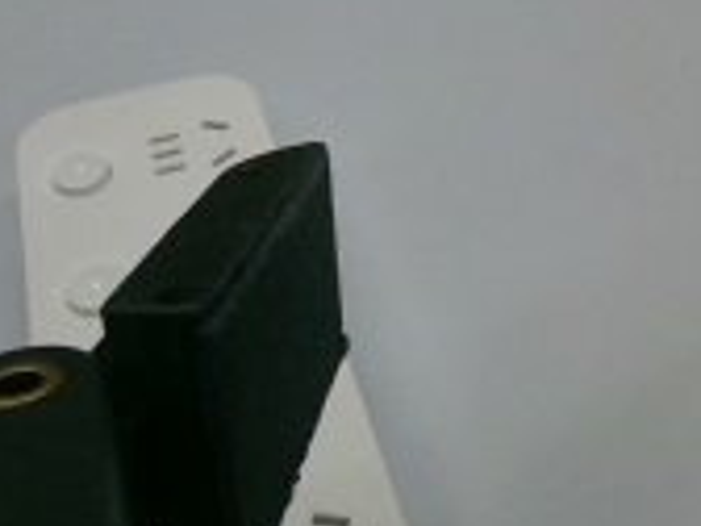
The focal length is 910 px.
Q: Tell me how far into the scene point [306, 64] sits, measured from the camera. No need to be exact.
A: 34 cm
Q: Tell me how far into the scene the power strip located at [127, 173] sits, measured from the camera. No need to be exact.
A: 26 cm
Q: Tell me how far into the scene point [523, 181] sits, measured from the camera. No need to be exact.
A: 29 cm
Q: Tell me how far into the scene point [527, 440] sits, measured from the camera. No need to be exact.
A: 23 cm
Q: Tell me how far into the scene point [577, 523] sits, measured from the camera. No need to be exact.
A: 21 cm
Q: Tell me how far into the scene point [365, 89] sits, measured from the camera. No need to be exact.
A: 32 cm
